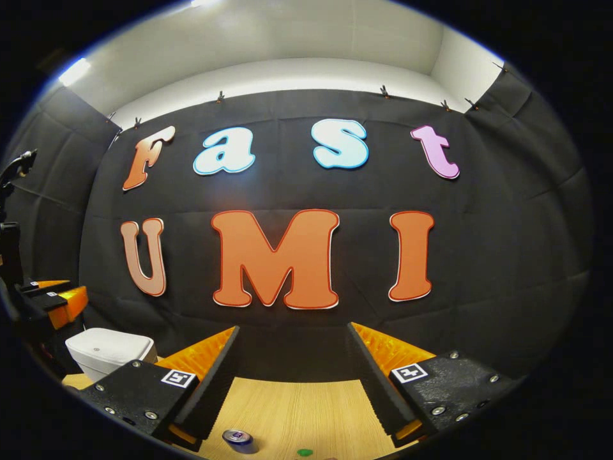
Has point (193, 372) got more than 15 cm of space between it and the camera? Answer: no
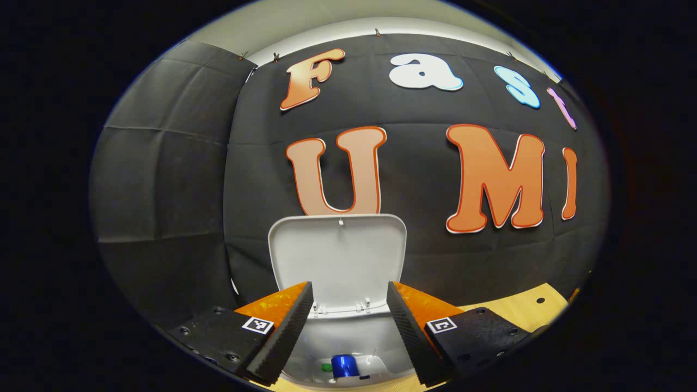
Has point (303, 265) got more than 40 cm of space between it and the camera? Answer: no
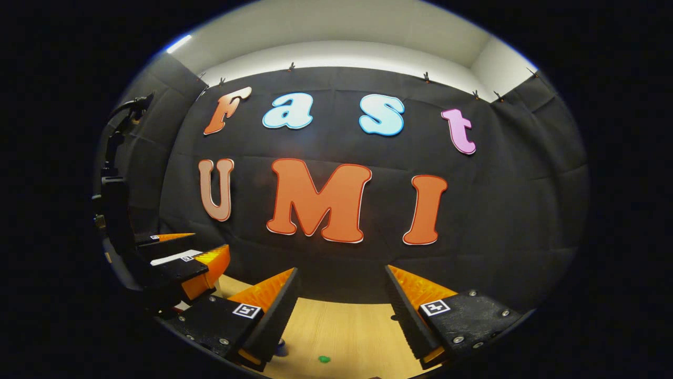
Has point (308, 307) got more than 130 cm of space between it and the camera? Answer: no
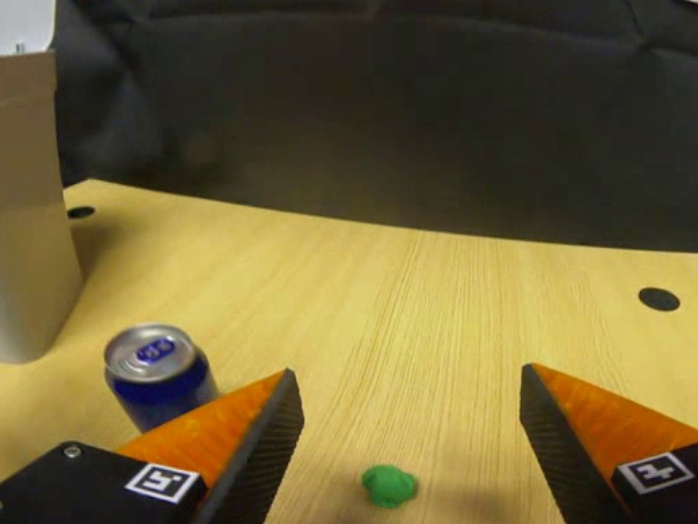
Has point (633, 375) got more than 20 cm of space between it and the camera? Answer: yes
